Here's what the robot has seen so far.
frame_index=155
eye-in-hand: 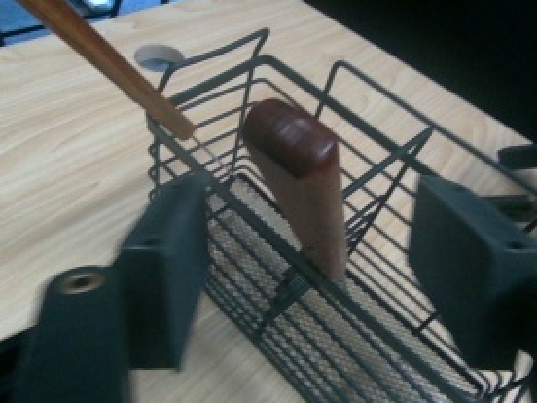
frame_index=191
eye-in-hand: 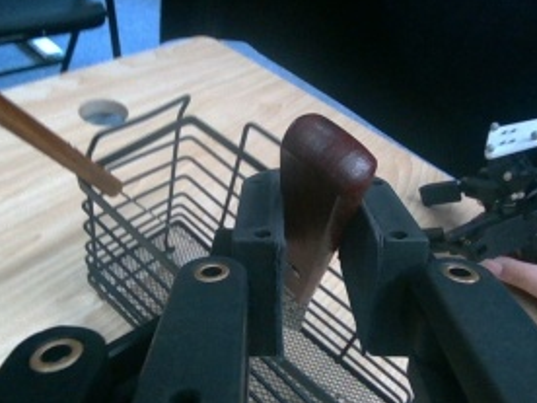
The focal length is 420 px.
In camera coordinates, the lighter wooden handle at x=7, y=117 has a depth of 6.2 inches.
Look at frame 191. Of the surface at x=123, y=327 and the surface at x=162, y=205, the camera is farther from the surface at x=162, y=205.
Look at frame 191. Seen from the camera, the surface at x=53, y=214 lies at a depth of 13.5 inches.
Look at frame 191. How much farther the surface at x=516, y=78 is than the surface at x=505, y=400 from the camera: 39.5 inches.
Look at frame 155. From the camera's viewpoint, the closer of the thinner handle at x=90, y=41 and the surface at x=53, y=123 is the thinner handle at x=90, y=41.
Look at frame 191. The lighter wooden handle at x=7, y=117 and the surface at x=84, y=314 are 6.8 inches apart.
